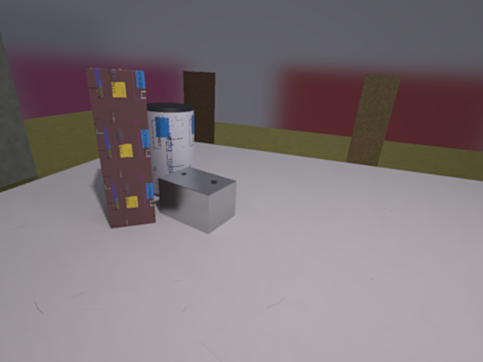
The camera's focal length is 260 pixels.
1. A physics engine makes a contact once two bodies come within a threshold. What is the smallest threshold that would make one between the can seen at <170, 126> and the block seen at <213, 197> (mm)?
9
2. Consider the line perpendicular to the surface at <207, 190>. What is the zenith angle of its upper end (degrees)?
1
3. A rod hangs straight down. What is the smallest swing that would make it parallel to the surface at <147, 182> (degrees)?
0
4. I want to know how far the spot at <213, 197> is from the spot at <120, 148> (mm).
105
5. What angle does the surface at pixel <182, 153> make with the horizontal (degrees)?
90
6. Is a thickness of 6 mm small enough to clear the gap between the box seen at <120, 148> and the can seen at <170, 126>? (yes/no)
Yes
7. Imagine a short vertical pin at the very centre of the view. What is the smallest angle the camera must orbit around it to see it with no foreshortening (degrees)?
22
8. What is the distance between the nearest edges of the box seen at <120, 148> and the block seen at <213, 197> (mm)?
6
